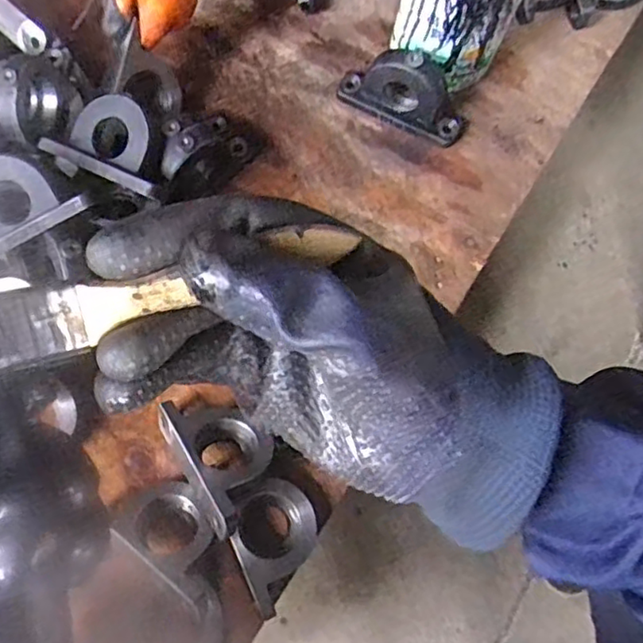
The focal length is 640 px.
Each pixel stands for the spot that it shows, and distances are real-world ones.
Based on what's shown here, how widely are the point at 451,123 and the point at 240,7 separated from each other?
0.310 meters

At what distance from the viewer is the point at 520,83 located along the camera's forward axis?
81.2 cm

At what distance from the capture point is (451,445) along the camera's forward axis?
0.702 ft

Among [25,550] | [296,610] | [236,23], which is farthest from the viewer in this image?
[236,23]

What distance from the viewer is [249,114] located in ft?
2.579

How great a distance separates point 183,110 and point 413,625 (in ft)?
2.161

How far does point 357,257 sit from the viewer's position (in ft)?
0.722

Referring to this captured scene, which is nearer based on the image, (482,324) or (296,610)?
(296,610)

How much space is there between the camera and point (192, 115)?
0.756 metres

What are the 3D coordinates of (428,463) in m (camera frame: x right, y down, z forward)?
(0.035, 0.048, 0.216)

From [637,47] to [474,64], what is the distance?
0.299 meters

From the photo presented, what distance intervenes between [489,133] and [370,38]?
19.2 centimetres

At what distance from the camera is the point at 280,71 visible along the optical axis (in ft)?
2.637

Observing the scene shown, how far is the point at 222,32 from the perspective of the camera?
0.807 meters

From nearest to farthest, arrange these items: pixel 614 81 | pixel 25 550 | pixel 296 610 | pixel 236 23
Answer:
1. pixel 25 550
2. pixel 296 610
3. pixel 236 23
4. pixel 614 81

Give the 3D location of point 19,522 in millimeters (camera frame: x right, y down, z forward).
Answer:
(-103, 69, 207)

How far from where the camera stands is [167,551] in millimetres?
600

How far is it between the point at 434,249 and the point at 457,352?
1.794 feet

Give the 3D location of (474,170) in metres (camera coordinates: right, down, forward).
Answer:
(0.178, -0.178, 0.777)

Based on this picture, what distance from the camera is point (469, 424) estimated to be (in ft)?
0.699

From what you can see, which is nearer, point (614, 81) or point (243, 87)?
point (243, 87)

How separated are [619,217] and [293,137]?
0.455 m

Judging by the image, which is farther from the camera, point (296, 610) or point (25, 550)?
point (296, 610)
